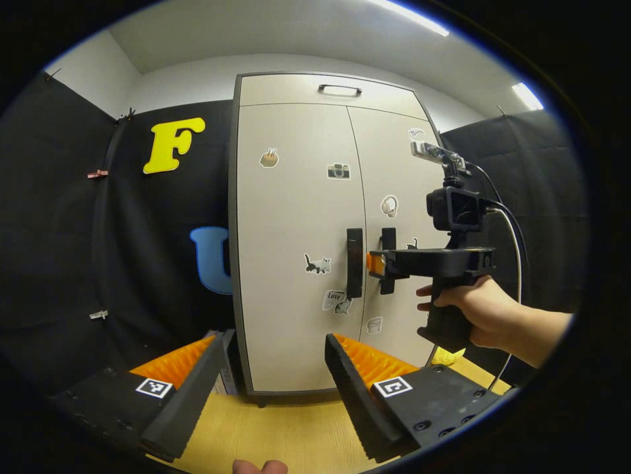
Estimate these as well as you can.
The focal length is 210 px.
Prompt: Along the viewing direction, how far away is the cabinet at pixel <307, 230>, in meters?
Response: 0.419

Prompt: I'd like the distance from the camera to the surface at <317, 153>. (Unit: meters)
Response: 0.421

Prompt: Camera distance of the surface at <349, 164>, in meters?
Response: 0.435

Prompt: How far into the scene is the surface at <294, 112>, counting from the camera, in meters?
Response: 0.412

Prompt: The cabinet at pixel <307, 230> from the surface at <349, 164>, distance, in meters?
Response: 0.186

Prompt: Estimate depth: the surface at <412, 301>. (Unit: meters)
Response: 0.463

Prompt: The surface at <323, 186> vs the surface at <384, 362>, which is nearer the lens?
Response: surface at <384, 362>

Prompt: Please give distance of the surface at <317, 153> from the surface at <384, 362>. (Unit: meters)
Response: 0.430

